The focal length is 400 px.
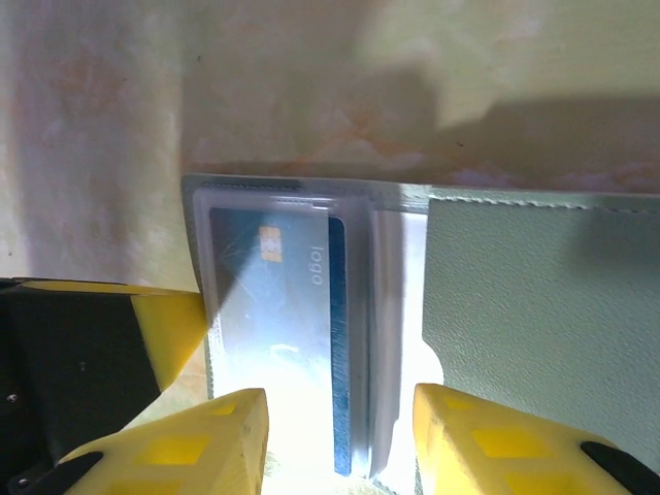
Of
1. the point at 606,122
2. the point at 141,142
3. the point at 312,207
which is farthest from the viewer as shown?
the point at 141,142

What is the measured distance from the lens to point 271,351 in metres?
0.135

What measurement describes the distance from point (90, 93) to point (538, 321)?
8.39 inches

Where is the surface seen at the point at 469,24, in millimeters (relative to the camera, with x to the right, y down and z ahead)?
(32, -52, 92)

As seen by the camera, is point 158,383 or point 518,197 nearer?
point 518,197

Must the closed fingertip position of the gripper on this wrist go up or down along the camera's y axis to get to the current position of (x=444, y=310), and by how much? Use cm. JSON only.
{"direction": "up", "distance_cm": 2.0}

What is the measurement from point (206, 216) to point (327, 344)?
60mm

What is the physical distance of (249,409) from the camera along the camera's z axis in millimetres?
78

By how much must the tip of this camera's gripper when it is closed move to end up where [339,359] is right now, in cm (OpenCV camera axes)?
(0.0, -0.4, 2.6)

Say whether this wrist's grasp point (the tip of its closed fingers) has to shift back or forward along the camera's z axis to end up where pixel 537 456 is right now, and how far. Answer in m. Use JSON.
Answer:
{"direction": "back", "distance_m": 0.032}

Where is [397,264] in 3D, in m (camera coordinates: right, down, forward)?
(0.017, 0.004, 0.109)

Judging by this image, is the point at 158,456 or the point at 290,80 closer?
the point at 158,456

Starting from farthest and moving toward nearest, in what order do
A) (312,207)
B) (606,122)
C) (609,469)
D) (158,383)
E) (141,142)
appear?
(141,142) → (158,383) → (312,207) → (606,122) → (609,469)

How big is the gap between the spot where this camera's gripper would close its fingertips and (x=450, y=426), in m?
0.030

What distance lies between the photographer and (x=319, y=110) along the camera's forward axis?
0.121 m

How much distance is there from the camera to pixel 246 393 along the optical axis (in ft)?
0.281

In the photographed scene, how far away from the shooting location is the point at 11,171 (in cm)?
26.9

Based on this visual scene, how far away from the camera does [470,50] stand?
93 mm

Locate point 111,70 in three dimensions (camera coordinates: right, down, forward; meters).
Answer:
(-0.099, -0.079, 0.178)

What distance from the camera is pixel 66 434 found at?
0.120m

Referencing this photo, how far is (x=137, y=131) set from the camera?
0.578 ft

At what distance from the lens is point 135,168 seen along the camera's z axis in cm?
18.4

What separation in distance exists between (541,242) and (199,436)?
7.9cm

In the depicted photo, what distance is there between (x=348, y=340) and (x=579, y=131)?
0.077 meters

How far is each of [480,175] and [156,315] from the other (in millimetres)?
111

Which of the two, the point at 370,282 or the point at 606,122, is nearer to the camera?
the point at 606,122

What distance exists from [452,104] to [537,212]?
0.034 meters
